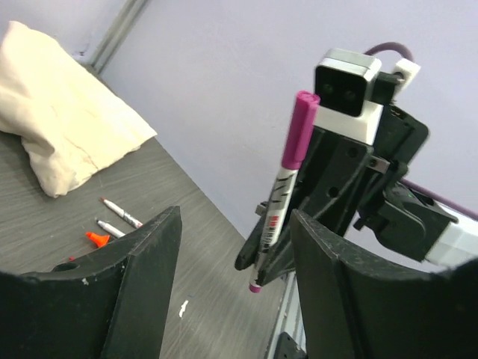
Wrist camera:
Query: Looking at this frame, how far are the fingertips from the purple pen cap seen at x=301, y=129, in inches? Leave out the unit.
Result: 2.2
